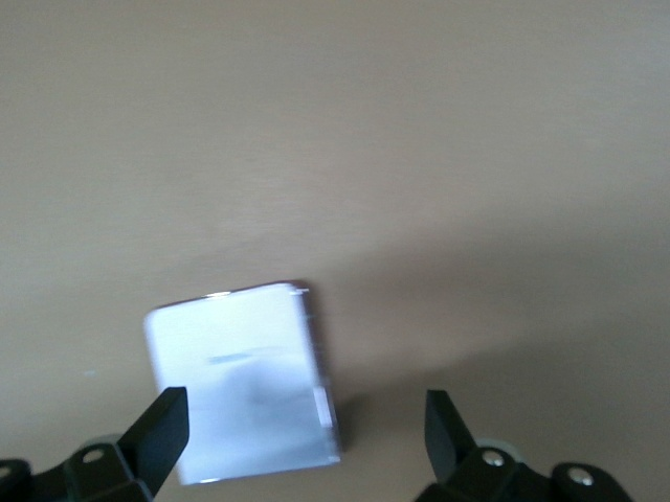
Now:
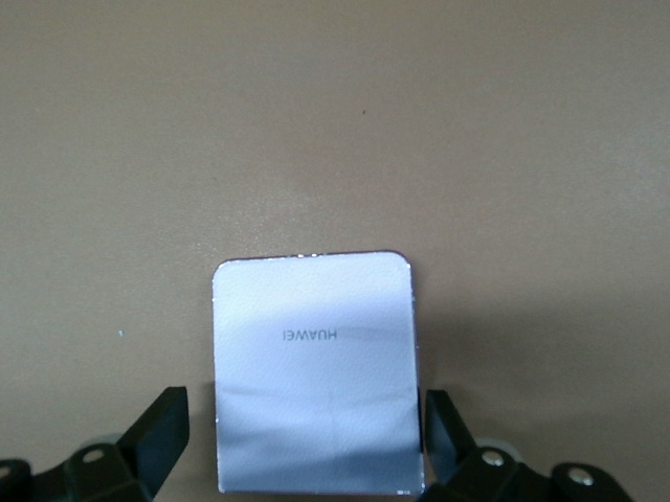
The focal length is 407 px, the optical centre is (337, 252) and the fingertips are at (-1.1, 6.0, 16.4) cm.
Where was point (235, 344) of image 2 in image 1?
[173, 373]
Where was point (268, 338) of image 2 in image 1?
[198, 365]
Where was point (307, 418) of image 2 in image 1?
[240, 422]
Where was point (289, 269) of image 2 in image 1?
[204, 308]
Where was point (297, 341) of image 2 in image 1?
[221, 364]
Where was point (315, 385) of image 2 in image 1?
[241, 396]
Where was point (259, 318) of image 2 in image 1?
[187, 351]
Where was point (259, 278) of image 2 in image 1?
[182, 319]
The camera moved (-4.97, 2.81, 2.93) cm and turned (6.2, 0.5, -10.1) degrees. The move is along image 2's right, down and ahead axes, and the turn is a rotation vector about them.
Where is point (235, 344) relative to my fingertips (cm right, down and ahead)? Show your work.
Match in image 1: (173, 373)
Lens distortion: small
Corrected for the turn = (173, 373) rotated by (-6.2, -0.5, 10.1) degrees = (140, 390)
Parallax in x = 140 - 235 = -95 px
Pixels from centre = 140 - 337 = -197 px
Depth = (focal length * move right - pixels from centre * move ahead) / parallax = (407 * (-4.97) - (-197) * 2.93) / (-95) = (-2022.79 - (-577.21)) / (-95) = -1445.58 / (-95) = 15.2 cm
Right of the camera = (x - centre x) * depth / focal length = (235 - 337) * 15.2 / 407 = -3.8 cm
Down from the camera = (y - centre y) * depth / focal length = (344 - 252) * 15.2 / 407 = 3.4 cm
Offset = (right, down, depth) - fingertips = (-3.8, 3.4, 15.2) - (-1.1, 6.0, 16.4) = (-2.7, -2.6, -1.2) cm
Would closing now pinch that exact spot? no
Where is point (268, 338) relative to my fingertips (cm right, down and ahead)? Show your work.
Match in image 1: (198, 365)
Lens distortion: small
Corrected for the turn = (198, 365) rotated by (-6.2, -0.5, 10.1) degrees = (167, 386)
Parallax in x = 167 - 268 = -101 px
Pixels from centre = 167 - 337 = -170 px
Depth = (focal length * move right - pixels from centre * move ahead) / parallax = (407 * (-4.97) - (-170) * 2.93) / (-101) = (-2022.79 - (-498.1)) / (-101) = -1524.69 / (-101) = 15.1 cm
Right of the camera = (x - centre x) * depth / focal length = (268 - 337) * 15.1 / 407 = -2.6 cm
Down from the camera = (y - centre y) * depth / focal length = (338 - 252) * 15.1 / 407 = 3.2 cm
Offset = (right, down, depth) - fingertips = (-2.6, 3.2, 15.1) - (-1.1, 6.0, 16.4) = (-1.5, -2.8, -1.3) cm
Would closing now pinch that exact spot? no
